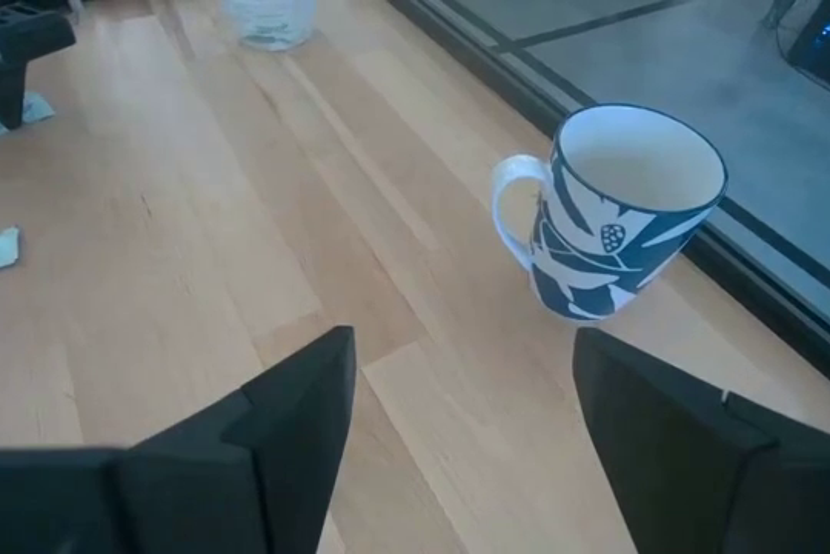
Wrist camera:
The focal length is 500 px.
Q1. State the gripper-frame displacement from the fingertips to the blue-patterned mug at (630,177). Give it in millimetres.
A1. 115 right, then 7 up, then 202 forward

